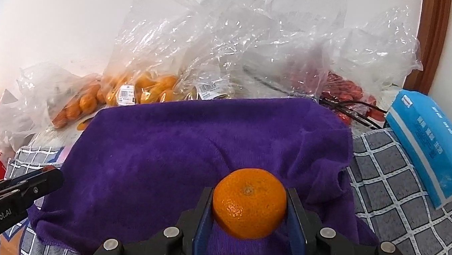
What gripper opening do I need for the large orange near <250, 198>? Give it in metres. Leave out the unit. 0.037
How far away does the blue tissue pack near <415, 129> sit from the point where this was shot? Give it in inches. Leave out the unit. 7.8
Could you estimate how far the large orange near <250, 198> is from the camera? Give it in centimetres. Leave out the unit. 9.7
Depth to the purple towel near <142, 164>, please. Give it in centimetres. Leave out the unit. 23.1
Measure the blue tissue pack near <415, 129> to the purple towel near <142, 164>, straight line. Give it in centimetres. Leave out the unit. 34.7
